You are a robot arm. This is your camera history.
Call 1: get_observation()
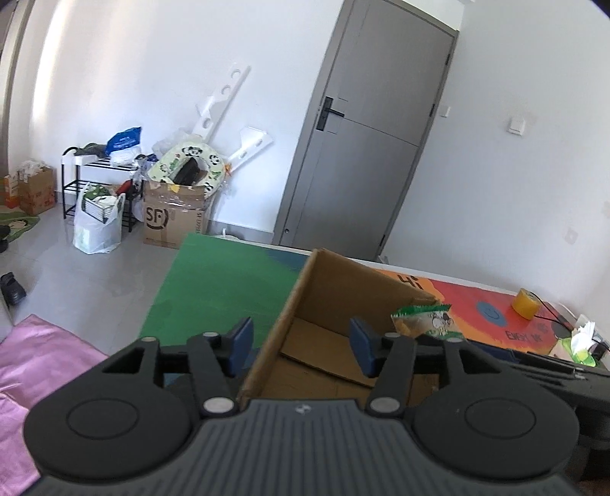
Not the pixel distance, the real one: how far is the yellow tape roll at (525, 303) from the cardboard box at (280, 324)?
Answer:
0.69 metres
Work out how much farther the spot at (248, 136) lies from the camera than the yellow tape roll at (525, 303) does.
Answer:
1.05 metres
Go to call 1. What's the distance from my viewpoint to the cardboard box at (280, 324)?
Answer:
0.19 metres
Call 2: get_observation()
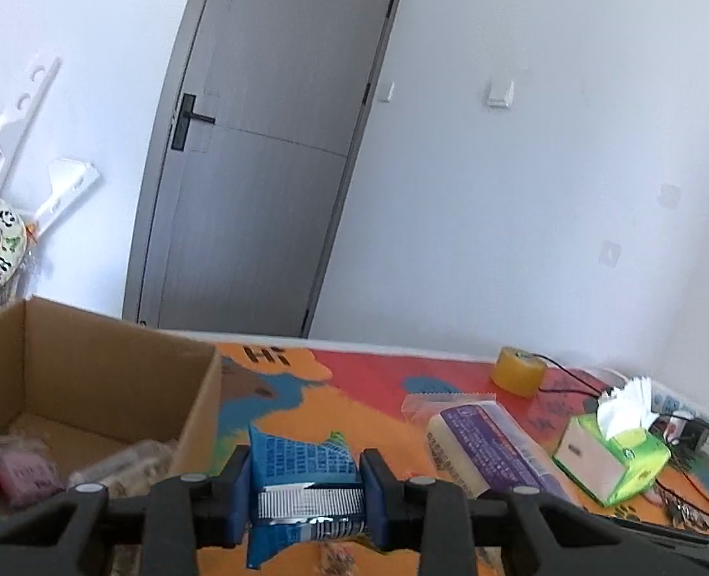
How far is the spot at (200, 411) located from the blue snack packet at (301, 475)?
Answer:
0.13 metres
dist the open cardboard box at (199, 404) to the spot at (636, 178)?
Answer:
1.04 metres
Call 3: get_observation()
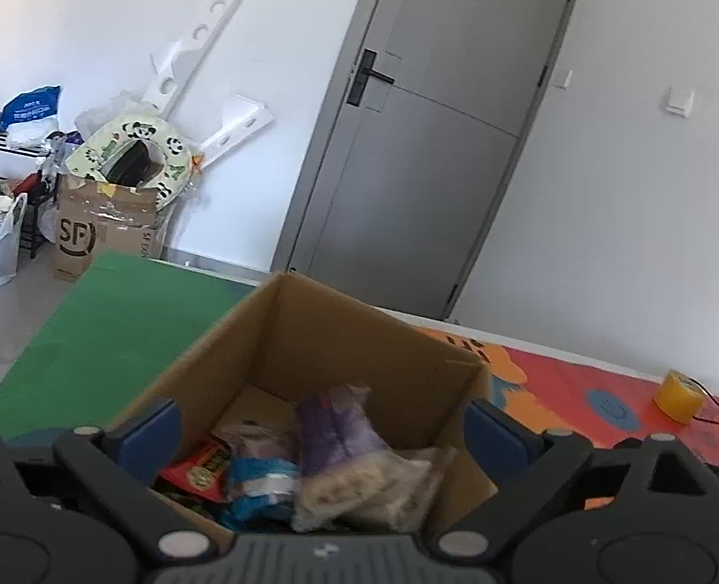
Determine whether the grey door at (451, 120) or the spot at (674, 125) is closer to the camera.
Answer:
the spot at (674, 125)
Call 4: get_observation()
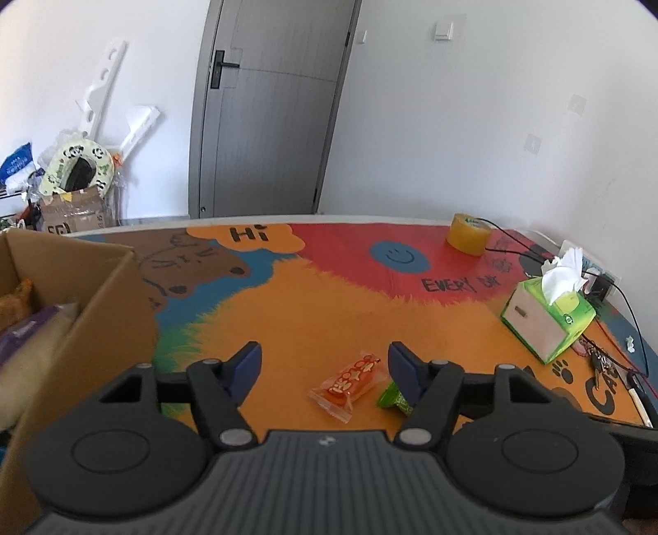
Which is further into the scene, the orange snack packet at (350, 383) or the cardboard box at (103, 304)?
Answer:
the orange snack packet
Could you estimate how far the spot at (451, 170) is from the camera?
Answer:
1.00 metres
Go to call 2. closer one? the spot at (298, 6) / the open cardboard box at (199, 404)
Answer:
the open cardboard box at (199, 404)
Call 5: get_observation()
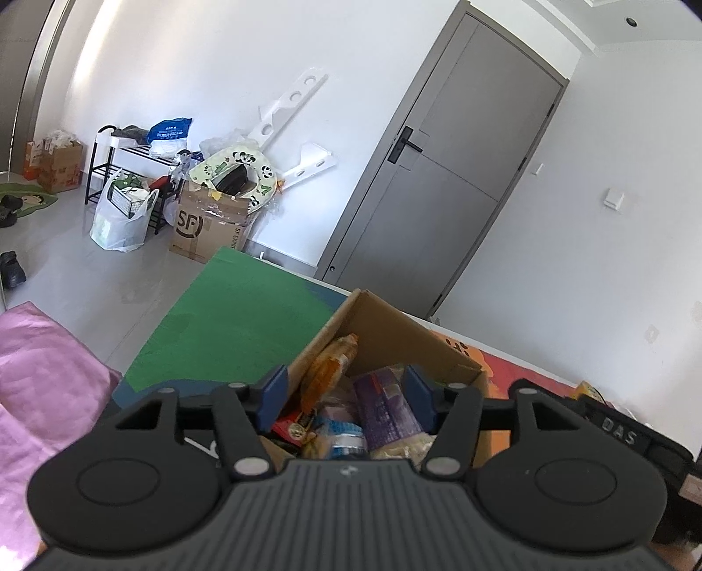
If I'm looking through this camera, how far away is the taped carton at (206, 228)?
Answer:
1.52 metres
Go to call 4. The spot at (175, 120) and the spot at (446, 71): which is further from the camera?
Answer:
the spot at (175, 120)
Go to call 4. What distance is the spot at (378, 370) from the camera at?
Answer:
0.26 metres
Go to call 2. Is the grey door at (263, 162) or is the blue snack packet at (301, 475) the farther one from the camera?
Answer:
the grey door
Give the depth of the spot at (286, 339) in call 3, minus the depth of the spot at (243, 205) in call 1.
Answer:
-1.56 metres
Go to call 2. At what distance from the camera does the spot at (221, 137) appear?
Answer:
1.79 metres
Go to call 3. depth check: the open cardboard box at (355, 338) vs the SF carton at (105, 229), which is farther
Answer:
the SF carton
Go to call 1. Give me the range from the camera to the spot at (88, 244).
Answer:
1.30 metres
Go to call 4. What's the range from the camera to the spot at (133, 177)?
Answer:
1.44 metres
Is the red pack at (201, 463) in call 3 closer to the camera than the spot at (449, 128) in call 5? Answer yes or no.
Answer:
yes
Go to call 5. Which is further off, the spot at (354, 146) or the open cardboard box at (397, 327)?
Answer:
the spot at (354, 146)
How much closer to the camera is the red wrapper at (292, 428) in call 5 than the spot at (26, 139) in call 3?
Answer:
1.18 metres
